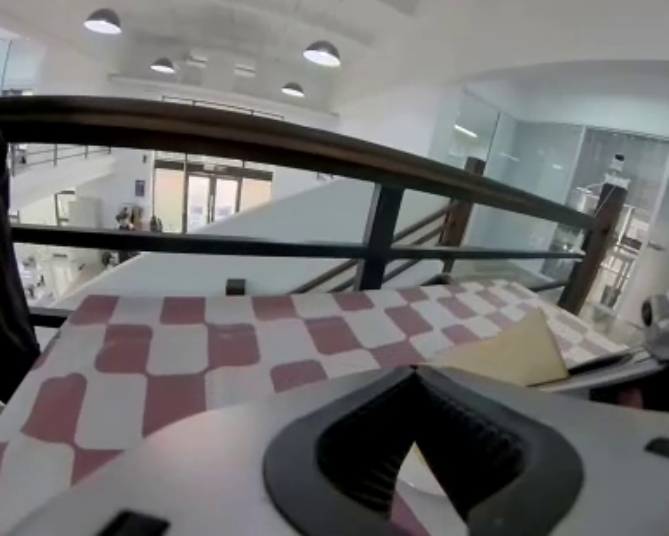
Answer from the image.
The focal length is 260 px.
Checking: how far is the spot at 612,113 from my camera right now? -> 62.5 inches or so.
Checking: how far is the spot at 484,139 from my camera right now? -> 124.4 inches or so.
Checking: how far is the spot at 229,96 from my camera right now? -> 208.5 inches or so.
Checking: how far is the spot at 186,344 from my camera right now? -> 12.6 inches or so.
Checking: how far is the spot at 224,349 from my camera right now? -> 12.9 inches or so.
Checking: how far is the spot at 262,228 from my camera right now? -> 77.4 inches or so.
